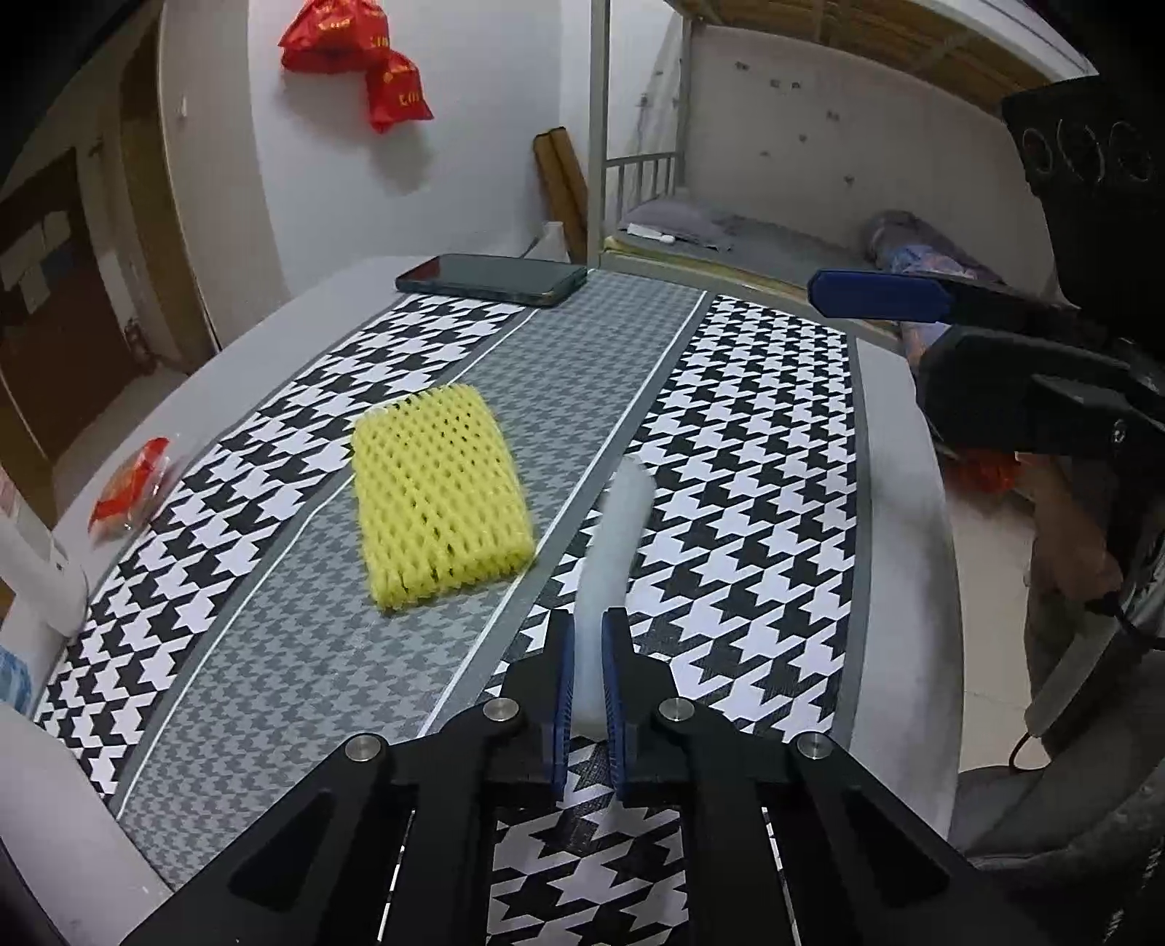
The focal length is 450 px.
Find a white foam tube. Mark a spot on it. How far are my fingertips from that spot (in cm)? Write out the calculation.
Where the fingertips would meet: at (584, 623), depth ≈ 13.1 cm
White foam tube: at (633, 487), depth ≈ 17.3 cm
Ahead = object depth - fingertip depth = 17.3 - 13.1 = 4.2 cm
Right of the fingertips ≈ 1.8 cm
Down from the fingertips ≈ -4.2 cm
Straight-line distance = sqrt(ahead^2 + right^2 + down^2) = sqrt(4.2^2 + 1.8^2 + (-4.2)^2) = 6.2 cm
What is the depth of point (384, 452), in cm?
18.9
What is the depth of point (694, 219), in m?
1.275
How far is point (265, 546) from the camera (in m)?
0.171
